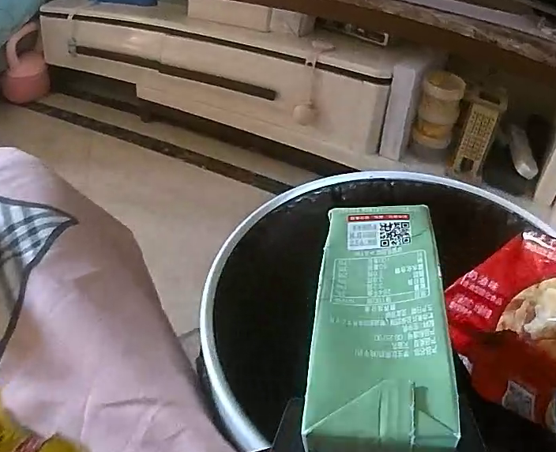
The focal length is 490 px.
The green carton at column 383, row 354 is how far from the red snack wrapper at column 537, row 330?
71 mm
How far does the open trash bin at column 244, row 251 sit from the pink cover at column 118, row 315?
69 mm
How far off is the pink cover at column 118, row 315 from whoever took this picture?
222 mm
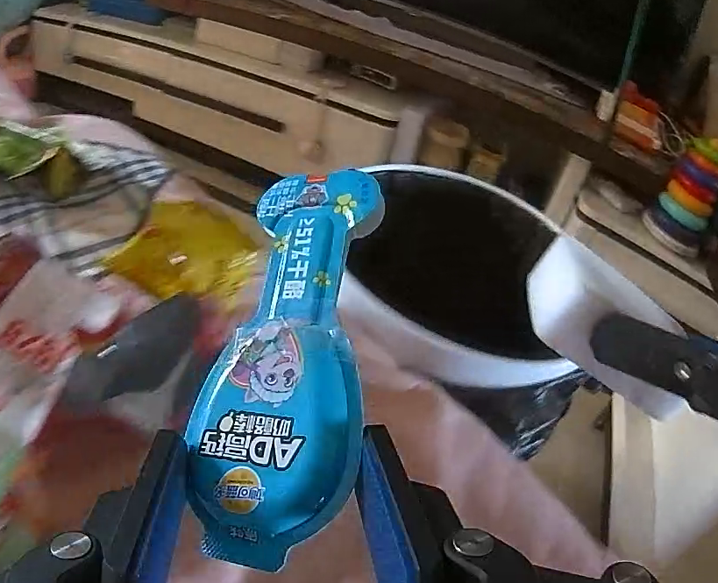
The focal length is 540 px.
The green wrapper at column 10, row 148 is how far from the yellow wrapper at column 177, row 253?
202 mm
How far does the blue snack packet at column 282, row 398 sit from the spot at column 237, row 54?
1253 mm
How far off is the blue snack packet at column 282, row 398 from whoever took this picture?
111 mm
